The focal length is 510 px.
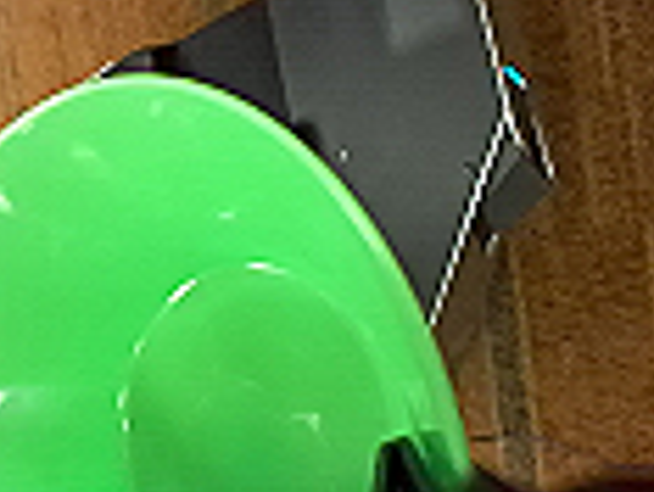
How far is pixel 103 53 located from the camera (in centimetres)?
106.8

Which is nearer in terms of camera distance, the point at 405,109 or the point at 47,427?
the point at 47,427

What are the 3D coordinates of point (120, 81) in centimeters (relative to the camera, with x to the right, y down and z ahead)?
(-6.2, -5.0, 15.3)

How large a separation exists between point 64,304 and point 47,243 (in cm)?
2.3

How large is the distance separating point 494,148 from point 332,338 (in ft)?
1.139

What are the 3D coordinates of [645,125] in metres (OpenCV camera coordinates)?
(0.419, -0.158, 0.651)

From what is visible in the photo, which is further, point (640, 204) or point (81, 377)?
point (640, 204)

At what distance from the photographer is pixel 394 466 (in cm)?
11.8

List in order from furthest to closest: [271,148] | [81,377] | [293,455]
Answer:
[81,377]
[293,455]
[271,148]

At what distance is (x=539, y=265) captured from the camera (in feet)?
2.417

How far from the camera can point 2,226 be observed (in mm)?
173

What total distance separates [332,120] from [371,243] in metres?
0.444

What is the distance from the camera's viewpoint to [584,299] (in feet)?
2.349

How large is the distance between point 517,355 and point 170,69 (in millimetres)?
651

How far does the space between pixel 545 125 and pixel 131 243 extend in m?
0.669

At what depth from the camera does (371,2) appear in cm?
51.7

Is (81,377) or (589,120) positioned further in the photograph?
(589,120)

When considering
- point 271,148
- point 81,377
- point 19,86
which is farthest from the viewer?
point 19,86

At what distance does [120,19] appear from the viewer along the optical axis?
1034 millimetres

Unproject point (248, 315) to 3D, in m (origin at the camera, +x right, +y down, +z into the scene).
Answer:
(-0.027, 0.024, 0.177)

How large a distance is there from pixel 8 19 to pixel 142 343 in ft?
4.416

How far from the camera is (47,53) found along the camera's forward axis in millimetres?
1147

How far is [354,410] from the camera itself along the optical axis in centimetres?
16.0
